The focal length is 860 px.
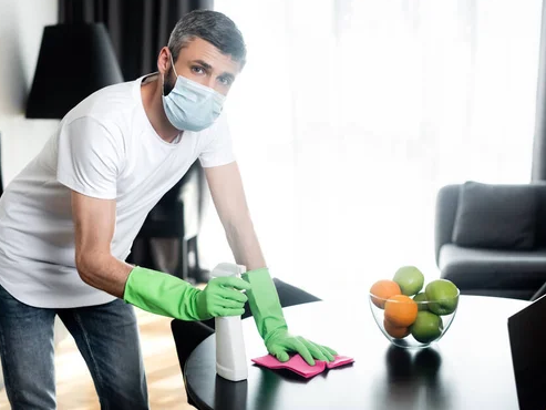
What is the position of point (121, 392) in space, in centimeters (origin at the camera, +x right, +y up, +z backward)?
(-38, -47, -216)

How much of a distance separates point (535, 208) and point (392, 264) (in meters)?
1.13

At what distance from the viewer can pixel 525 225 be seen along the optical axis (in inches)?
167

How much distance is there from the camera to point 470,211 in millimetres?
4299

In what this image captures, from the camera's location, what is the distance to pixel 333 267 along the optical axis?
5.25m

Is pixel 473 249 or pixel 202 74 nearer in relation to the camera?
pixel 202 74

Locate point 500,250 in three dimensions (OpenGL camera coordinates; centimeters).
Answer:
(110, -22, -418)

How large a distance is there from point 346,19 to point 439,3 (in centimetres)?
53

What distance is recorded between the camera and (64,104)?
419 centimetres

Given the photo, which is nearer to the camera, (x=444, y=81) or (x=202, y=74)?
(x=202, y=74)

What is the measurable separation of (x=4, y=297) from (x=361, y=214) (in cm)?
331

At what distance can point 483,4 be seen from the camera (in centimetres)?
487

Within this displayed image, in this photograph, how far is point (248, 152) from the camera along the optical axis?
5.21 metres

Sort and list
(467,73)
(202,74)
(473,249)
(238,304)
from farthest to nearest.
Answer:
1. (467,73)
2. (473,249)
3. (202,74)
4. (238,304)

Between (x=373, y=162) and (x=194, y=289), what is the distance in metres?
3.47

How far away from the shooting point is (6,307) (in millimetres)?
2110

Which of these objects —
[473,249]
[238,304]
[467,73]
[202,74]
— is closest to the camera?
[238,304]

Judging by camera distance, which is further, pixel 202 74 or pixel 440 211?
pixel 440 211

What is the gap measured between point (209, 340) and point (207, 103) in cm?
56

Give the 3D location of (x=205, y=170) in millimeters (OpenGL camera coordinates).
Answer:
(-179, 92, -2279)

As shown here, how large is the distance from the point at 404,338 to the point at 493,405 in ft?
1.13

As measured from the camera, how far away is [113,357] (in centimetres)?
216

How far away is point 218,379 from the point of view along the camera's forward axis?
1770 mm
